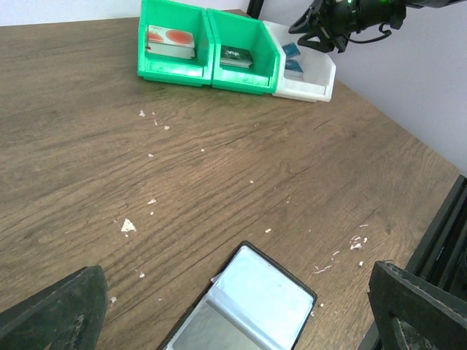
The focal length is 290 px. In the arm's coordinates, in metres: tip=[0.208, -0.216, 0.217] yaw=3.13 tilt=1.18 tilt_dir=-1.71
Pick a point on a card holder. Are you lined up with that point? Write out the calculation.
Card holder: pixel (255, 308)
Spot straight below the gripper: below the picture
Error right in the picture: about 0.075 m
Error up in the picture: about 0.056 m
Picture right, in the arm's axes = (cos(yaw), sin(yaw)) = (cos(3.13), sin(3.13)) = (-1.000, 0.012)
Picture up, in the arm's axes = (-sin(yaw), cos(yaw)) = (-0.012, -1.000)
Move = error right * picture right + error up * picture up = 0.075 * (-1.000, 0.012) + 0.056 * (-0.012, -1.000) = (-0.076, -0.055) m
Target = tip + move = (0.208, -0.216) + (-0.076, -0.055) = (0.132, -0.271) m
Length of the move = sqrt((-0.076)^2 + (-0.055)^2) = 0.094 m
Lined up (within 0.02 m)? 0.094 >= 0.02, so no
